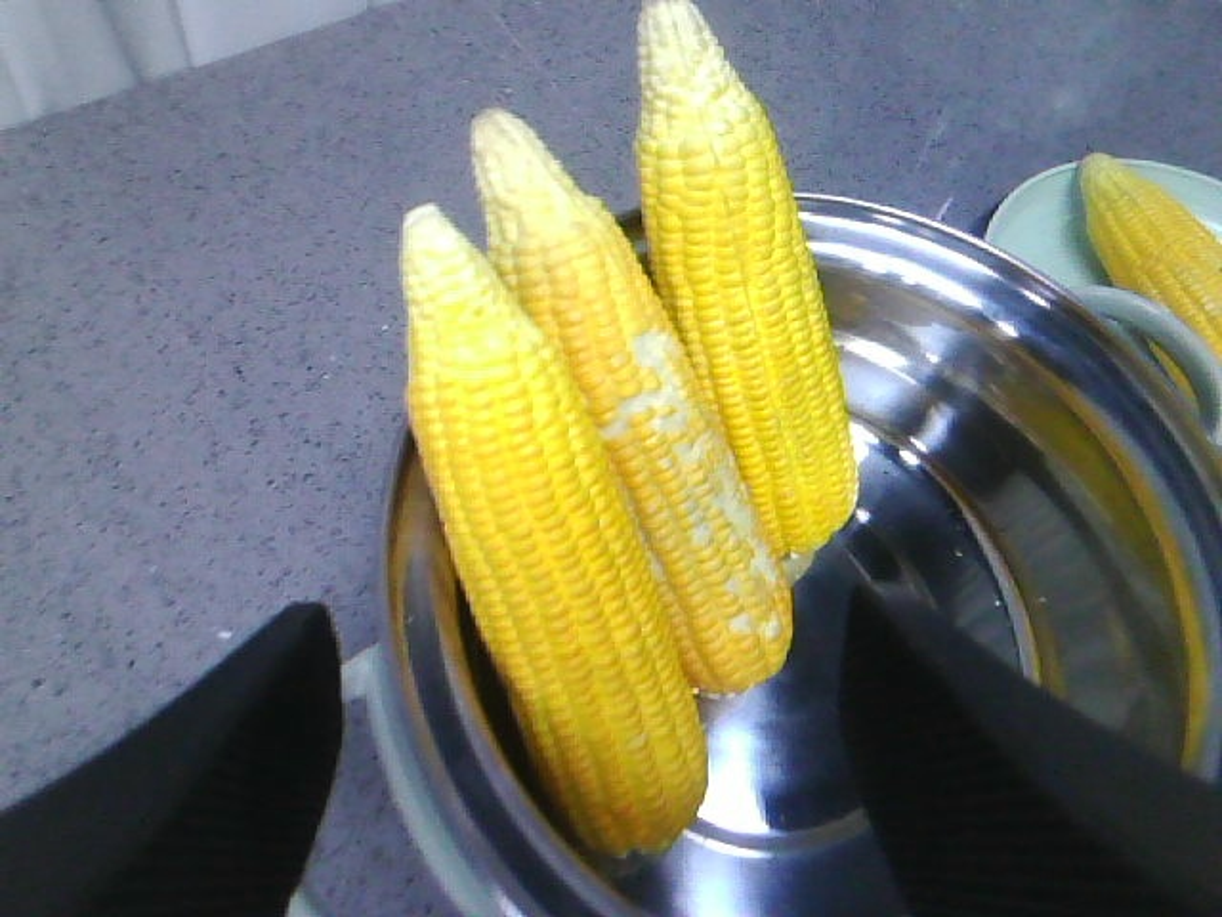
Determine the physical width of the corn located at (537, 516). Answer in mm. around 45 millimeters
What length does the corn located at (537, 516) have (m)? around 0.173 meters
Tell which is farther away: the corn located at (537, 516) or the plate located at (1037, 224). the plate
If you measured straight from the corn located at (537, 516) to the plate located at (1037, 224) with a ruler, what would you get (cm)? around 36.8 centimeters
